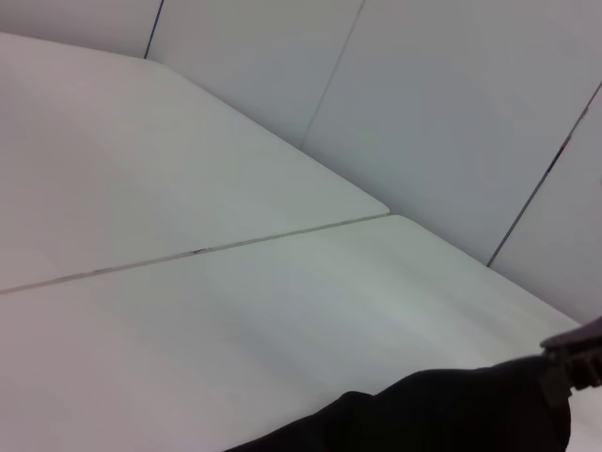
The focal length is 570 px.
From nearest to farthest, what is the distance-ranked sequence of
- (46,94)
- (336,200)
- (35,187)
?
1. (35,187)
2. (46,94)
3. (336,200)

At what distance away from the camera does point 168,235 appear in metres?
0.538

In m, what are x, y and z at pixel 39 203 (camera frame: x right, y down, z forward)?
(-0.217, -0.022, 0.491)

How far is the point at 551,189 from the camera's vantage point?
2.726 feet

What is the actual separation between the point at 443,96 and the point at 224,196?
0.413 meters

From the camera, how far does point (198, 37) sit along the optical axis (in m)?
1.096

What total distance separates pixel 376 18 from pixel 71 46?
0.508 metres

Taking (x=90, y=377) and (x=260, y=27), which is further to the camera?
(x=260, y=27)

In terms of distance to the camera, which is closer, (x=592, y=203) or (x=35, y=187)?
(x=35, y=187)

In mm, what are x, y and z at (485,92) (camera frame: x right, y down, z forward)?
(284, -203, 859)

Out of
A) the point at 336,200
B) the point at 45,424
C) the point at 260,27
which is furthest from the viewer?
the point at 260,27

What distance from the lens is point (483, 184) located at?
87.7 cm

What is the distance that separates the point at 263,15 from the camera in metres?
1.023

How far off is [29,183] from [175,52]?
68.3 centimetres

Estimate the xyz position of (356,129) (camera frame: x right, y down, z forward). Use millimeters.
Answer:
(104, -169, 968)

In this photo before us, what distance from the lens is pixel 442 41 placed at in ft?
2.887

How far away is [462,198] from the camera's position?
89.5 centimetres

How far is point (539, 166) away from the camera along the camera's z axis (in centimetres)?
83.5

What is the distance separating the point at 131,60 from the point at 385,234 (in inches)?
23.08

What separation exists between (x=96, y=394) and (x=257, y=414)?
102 millimetres

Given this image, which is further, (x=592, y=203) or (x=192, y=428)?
(x=592, y=203)

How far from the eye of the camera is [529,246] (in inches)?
33.71

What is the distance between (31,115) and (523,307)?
659 mm
